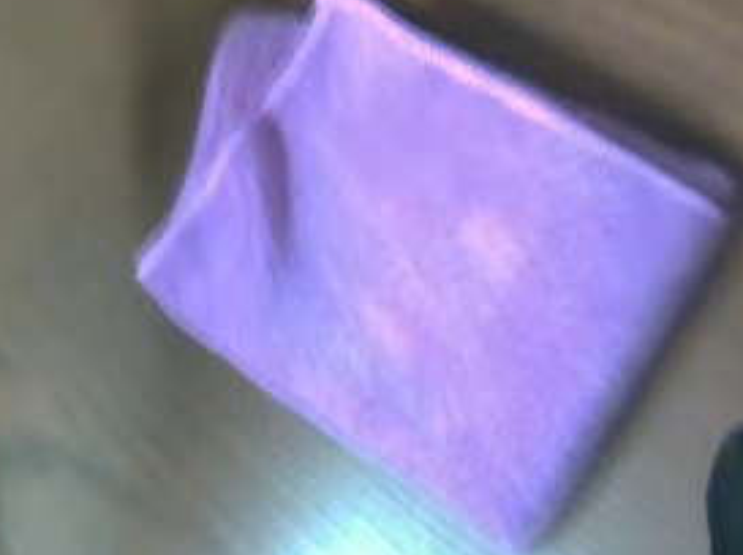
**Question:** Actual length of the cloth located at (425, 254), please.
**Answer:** approximately 155 mm

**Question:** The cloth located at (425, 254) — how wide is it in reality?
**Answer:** approximately 111 mm

